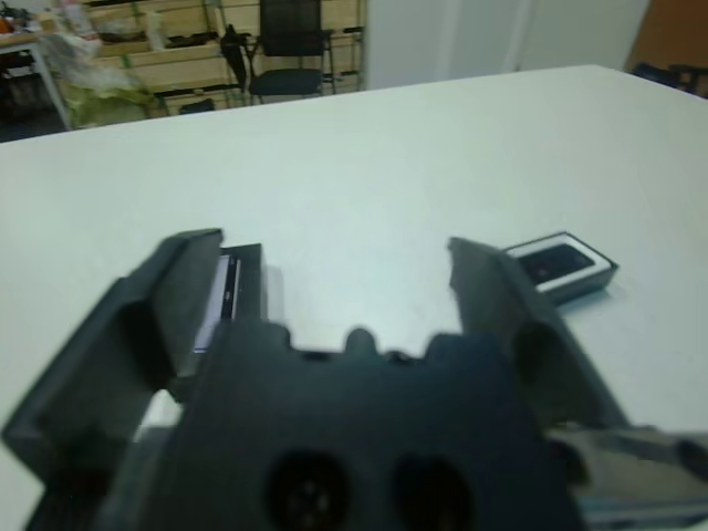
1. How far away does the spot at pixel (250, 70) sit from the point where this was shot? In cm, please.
227.7
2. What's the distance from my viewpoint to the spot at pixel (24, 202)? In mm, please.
389
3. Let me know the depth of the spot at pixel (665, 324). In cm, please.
22.0
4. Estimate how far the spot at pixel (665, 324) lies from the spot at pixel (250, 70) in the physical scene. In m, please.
2.634
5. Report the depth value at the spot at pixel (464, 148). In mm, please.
445
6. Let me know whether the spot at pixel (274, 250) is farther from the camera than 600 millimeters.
no
